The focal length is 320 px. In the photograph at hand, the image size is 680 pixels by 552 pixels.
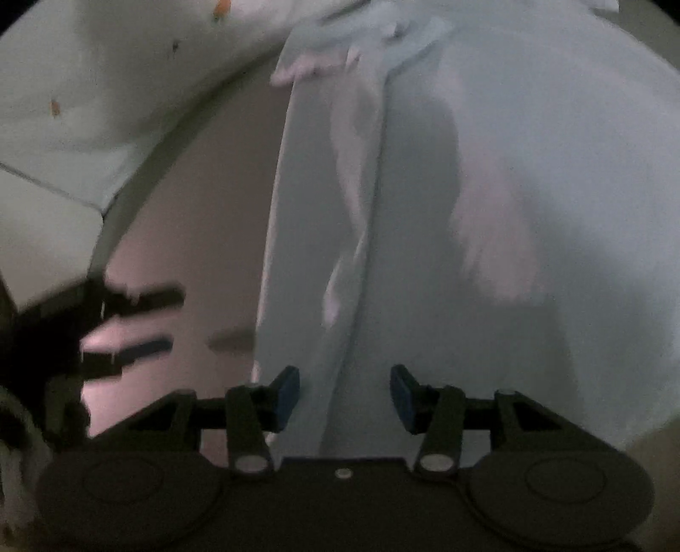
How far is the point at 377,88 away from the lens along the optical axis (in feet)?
0.843

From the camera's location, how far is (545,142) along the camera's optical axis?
0.526 feet

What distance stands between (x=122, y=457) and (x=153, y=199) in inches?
21.31

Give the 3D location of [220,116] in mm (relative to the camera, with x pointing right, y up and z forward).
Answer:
(-209, 299, 441)

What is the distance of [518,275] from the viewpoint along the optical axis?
14.8 cm

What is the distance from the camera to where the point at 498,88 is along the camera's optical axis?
0.632ft

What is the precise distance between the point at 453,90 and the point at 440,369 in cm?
22.3

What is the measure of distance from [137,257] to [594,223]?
1.750 feet

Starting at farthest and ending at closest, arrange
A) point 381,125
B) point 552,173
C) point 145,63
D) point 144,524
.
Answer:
1. point 145,63
2. point 381,125
3. point 552,173
4. point 144,524

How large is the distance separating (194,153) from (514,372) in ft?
1.689

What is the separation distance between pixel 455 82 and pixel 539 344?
0.225m

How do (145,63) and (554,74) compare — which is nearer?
(554,74)

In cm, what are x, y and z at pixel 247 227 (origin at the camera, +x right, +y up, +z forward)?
(-9.0, 6.1, 27.5)

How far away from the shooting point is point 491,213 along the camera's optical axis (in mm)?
167

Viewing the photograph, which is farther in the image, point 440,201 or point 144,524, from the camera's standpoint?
point 440,201

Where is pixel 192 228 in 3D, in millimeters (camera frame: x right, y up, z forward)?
(-179, 77, 334)

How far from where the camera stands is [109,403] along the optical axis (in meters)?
0.327

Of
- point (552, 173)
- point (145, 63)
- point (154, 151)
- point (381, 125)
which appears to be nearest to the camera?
point (552, 173)

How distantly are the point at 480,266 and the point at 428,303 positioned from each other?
3.6cm

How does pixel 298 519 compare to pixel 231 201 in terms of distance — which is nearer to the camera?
pixel 298 519

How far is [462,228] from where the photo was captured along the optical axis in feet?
0.574

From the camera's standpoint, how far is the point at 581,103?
0.152 meters

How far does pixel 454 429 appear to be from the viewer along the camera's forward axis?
6.9cm
